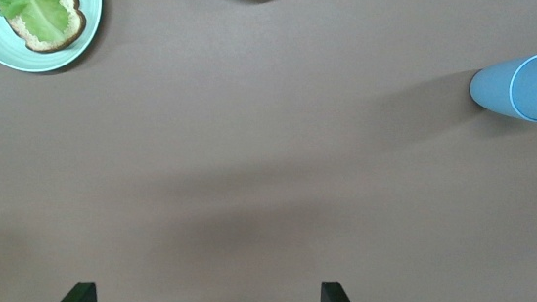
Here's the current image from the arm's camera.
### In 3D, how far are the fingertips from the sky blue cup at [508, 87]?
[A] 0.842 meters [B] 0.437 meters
[B] 0.437 meters

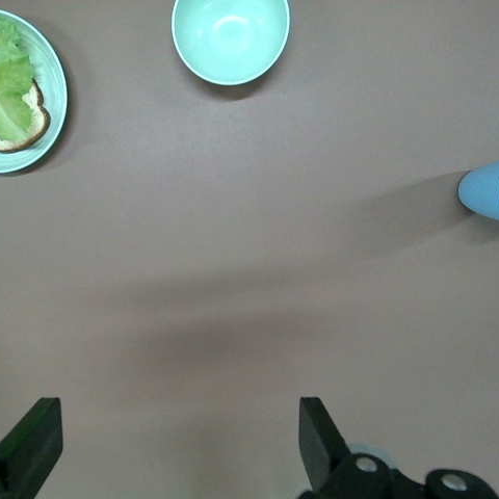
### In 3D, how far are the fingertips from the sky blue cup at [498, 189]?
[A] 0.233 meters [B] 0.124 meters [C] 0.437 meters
[C] 0.437 meters

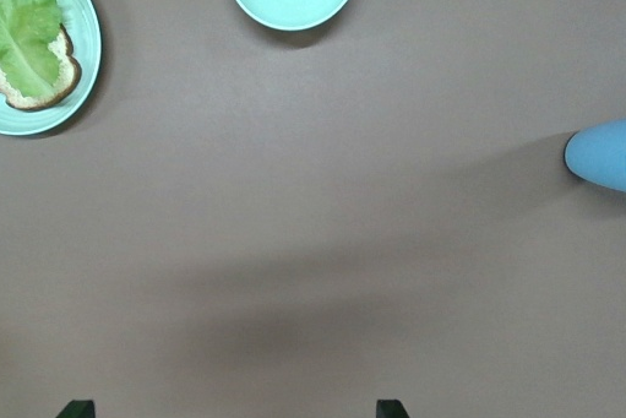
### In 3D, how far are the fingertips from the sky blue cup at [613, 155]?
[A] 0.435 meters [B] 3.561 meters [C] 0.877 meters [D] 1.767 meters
[A] 0.435 meters

